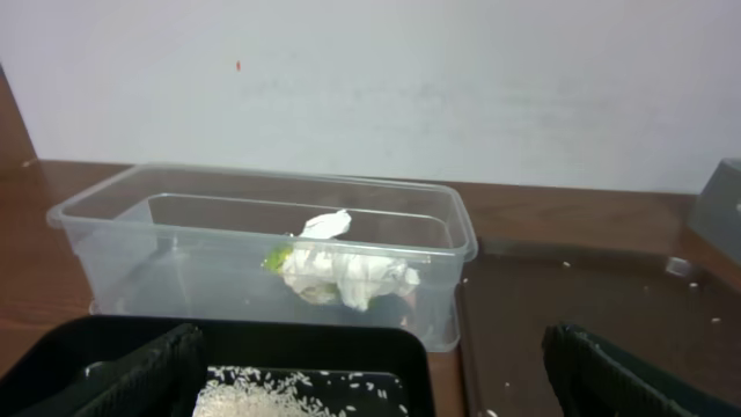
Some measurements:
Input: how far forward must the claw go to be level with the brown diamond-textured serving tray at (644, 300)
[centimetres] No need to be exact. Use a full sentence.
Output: The gripper's remaining advance to be level with the brown diamond-textured serving tray is 24 cm.
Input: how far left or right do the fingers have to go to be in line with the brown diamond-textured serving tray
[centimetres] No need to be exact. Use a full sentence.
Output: The left/right gap between the gripper fingers and the brown diamond-textured serving tray measures 28 cm right.
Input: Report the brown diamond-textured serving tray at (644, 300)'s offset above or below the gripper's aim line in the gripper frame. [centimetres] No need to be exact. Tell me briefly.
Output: Shift 19 cm down.
